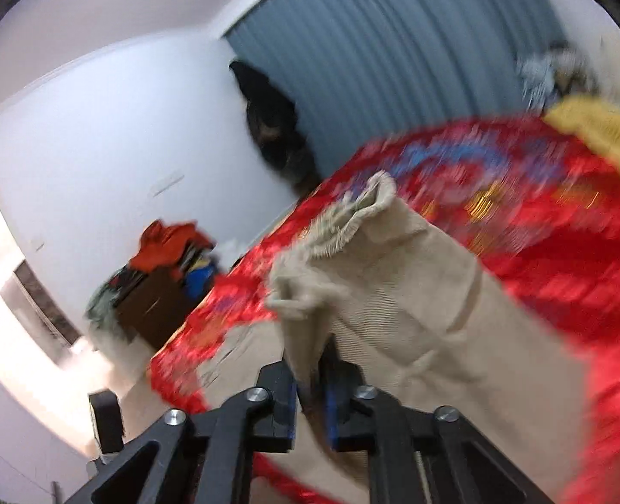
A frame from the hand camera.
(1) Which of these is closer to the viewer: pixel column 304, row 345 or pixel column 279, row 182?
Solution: Pixel column 304, row 345.
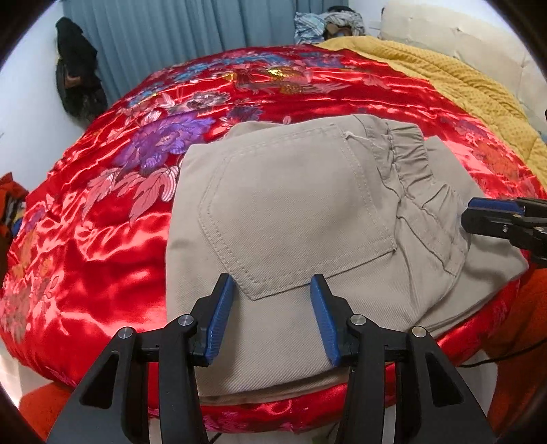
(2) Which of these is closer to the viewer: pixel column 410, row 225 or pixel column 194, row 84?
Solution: Pixel column 410, row 225.
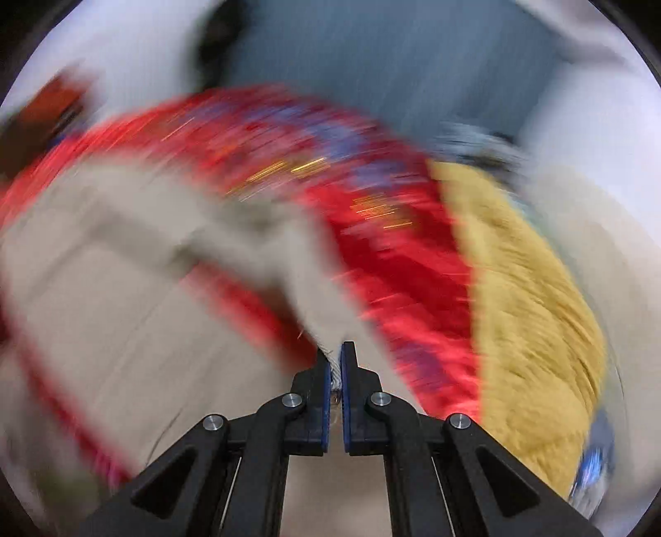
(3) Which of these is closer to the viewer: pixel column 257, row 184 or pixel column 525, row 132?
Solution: Pixel column 257, row 184.
